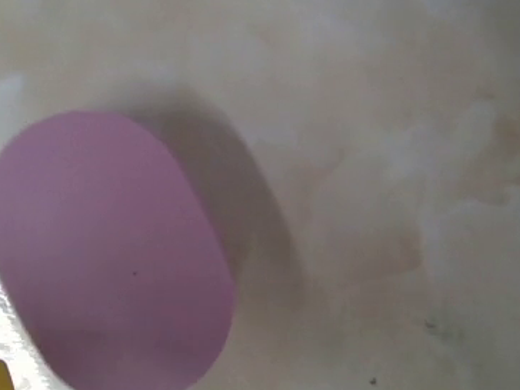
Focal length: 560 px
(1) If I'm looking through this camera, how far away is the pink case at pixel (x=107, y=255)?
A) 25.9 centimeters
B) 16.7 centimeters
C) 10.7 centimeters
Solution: C) 10.7 centimeters
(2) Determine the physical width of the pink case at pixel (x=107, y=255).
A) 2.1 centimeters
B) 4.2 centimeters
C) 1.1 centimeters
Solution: B) 4.2 centimeters
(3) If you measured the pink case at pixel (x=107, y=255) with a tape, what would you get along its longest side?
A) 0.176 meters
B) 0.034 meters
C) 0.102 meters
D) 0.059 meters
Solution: D) 0.059 meters
